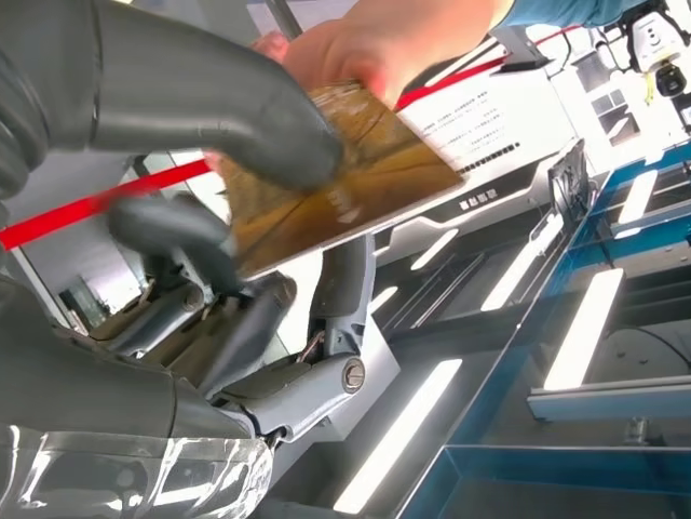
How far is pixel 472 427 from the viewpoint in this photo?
2336mm

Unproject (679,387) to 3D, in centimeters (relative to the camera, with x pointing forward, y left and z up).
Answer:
(188.3, -131.5, -50.6)

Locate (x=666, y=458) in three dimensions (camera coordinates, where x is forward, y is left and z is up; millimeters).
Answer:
(1758, -1185, -738)

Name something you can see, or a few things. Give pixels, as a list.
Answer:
- card (341, 178)

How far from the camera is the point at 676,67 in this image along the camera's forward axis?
123.05 inches

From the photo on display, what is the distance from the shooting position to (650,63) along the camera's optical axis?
10.360ft

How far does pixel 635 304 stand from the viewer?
2.68 m

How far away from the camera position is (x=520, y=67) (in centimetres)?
281.5

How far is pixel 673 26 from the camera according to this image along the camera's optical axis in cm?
304.7

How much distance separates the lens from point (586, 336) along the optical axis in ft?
8.01

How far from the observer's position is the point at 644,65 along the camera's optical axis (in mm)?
3175
